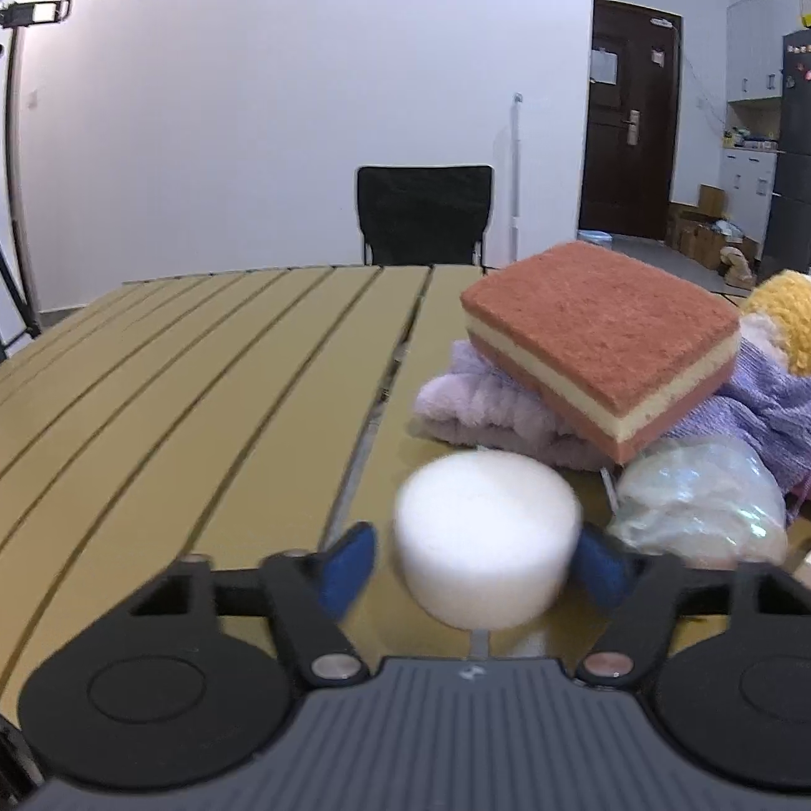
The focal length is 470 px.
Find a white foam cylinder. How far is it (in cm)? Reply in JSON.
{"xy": [485, 536], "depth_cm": 12.6}
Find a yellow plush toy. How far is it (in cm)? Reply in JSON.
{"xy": [797, 325], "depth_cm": 17.7}
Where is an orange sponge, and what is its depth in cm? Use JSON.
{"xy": [602, 336], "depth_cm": 15.4}
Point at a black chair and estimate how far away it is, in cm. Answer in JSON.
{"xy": [423, 213], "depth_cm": 113.3}
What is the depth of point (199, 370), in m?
0.291
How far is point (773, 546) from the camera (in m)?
0.113
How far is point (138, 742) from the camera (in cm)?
3.5
